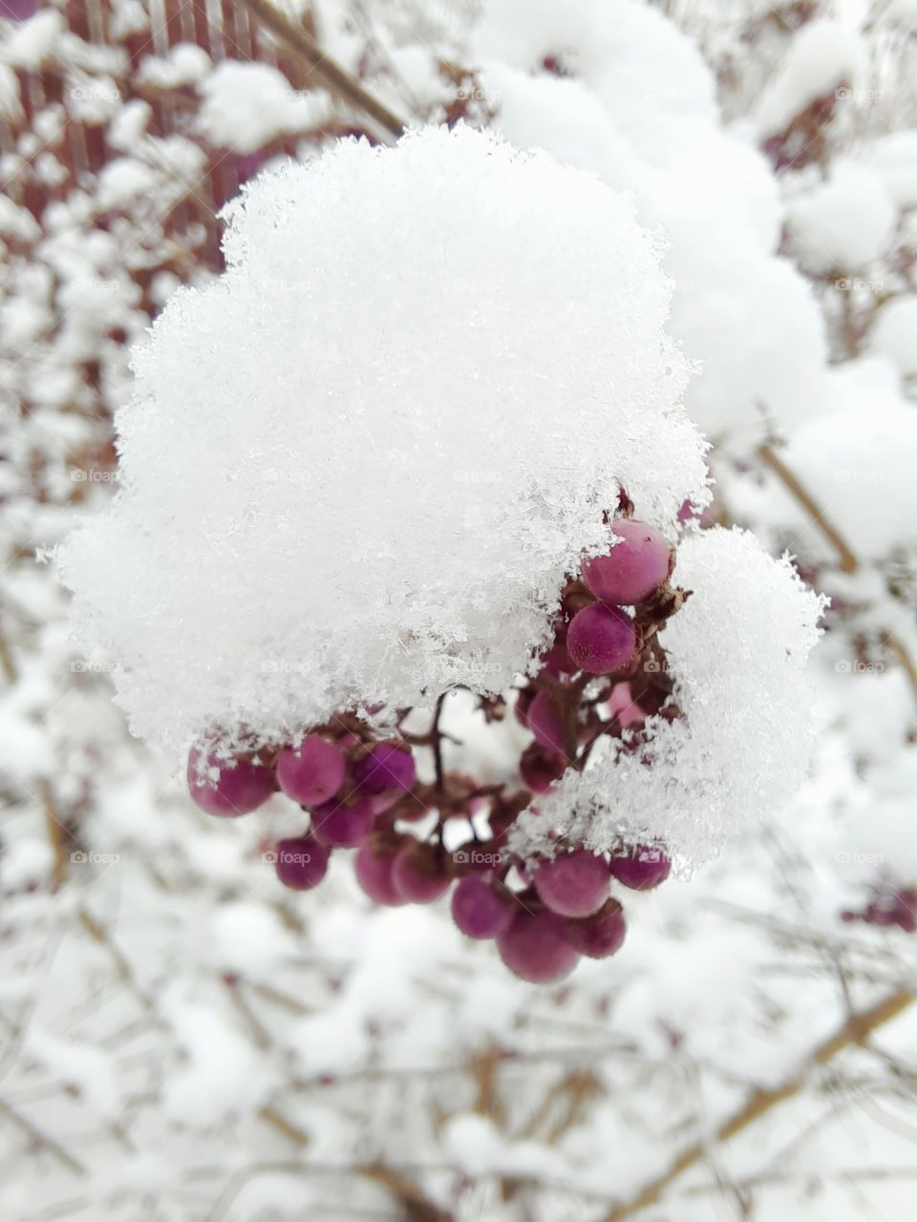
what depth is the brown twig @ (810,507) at About 0.083 m from the camera.
